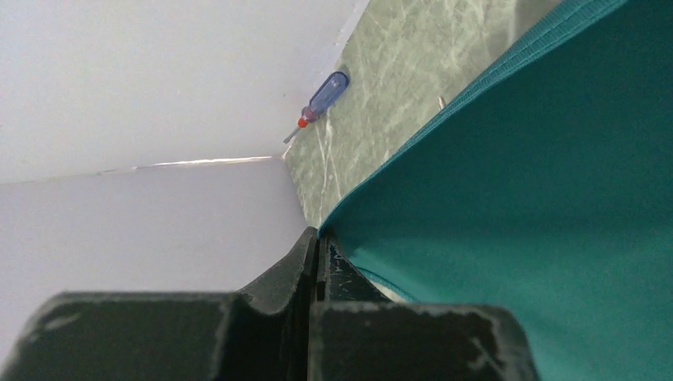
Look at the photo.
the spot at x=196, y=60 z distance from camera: 307 millimeters
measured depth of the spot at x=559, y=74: 159 millimeters
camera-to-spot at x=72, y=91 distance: 297 millimeters
